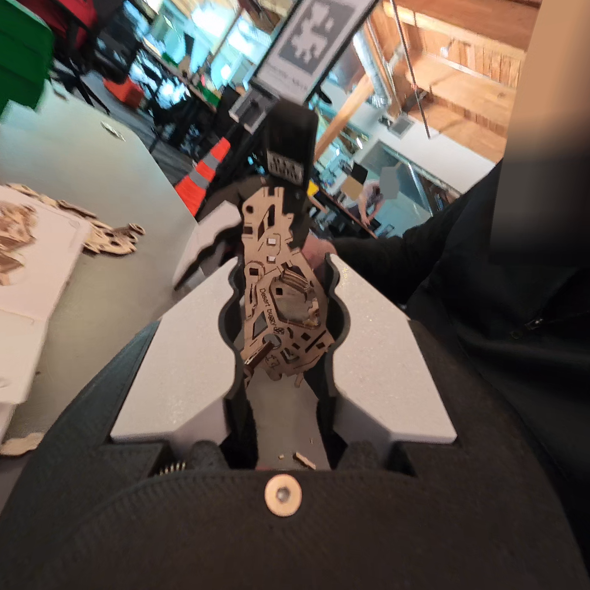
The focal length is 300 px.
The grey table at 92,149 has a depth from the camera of 0.378 metres.
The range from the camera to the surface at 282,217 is 0.120 metres.
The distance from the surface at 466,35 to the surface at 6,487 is 4.832 metres.
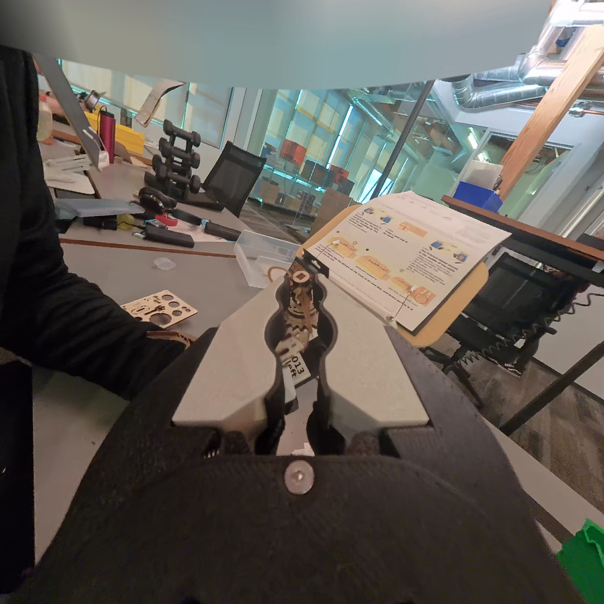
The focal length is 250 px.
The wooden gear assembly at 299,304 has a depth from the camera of 0.145 metres.
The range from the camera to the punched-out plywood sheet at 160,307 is 0.484 metres.
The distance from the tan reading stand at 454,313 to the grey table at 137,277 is 0.646 metres.
